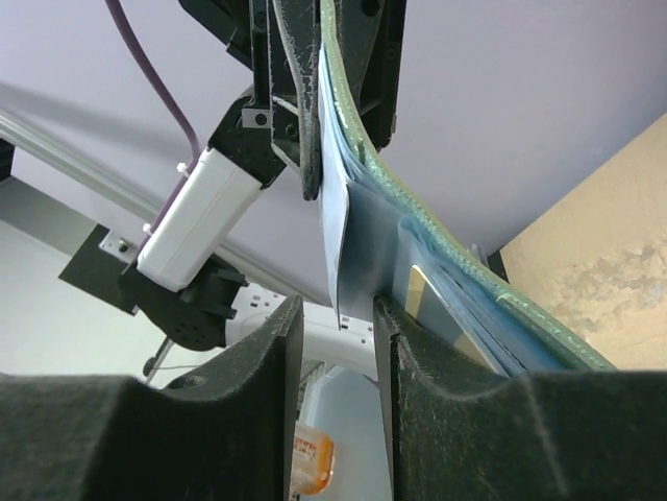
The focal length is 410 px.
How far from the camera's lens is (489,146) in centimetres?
61.1

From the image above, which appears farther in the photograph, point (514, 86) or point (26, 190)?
point (26, 190)

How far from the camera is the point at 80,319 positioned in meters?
2.62

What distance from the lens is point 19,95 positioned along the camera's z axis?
65.2 centimetres

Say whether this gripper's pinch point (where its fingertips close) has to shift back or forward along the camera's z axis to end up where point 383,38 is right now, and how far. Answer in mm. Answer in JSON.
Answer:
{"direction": "forward", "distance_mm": 37}

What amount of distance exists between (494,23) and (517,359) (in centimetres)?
54.6

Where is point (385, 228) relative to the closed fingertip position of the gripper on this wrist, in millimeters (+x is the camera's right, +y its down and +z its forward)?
(15, -25, -22)

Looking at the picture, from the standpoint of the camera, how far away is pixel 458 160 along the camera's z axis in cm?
63.1

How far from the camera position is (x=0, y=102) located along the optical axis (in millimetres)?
667

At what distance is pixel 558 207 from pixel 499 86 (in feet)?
0.65

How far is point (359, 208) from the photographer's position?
5.18 inches

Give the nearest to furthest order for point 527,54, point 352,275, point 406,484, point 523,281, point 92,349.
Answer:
point 406,484
point 352,275
point 527,54
point 523,281
point 92,349

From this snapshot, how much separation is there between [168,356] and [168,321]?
0.88 metres

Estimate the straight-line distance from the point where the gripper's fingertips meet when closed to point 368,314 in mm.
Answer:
20

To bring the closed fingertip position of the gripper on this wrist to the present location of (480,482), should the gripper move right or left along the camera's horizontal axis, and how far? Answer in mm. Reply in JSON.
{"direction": "right", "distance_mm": 16}

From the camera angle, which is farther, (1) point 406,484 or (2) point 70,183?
(2) point 70,183

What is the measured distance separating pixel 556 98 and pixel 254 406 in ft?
2.07

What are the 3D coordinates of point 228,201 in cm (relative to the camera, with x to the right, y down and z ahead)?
(-9.9, -4.8, 36.2)

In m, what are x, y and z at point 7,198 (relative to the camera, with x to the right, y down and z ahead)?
(-2.367, -0.407, 2.873)

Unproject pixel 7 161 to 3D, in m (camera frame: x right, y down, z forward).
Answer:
(-2.419, -0.689, 2.936)

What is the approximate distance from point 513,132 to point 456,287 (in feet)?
1.85

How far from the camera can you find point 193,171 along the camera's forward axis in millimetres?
356

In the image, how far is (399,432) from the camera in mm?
77

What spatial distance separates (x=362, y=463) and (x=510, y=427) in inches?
28.17

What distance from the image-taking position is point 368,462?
2.161 ft

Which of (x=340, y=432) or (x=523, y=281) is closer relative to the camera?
(x=523, y=281)

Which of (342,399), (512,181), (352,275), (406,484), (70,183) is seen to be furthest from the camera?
(70,183)
